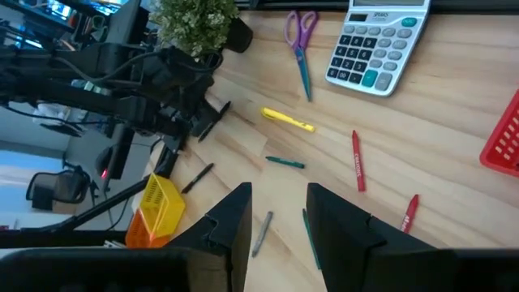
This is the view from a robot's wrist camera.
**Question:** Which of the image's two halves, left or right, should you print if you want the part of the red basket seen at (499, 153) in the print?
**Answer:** right

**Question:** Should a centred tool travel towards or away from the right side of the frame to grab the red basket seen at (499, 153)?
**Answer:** towards

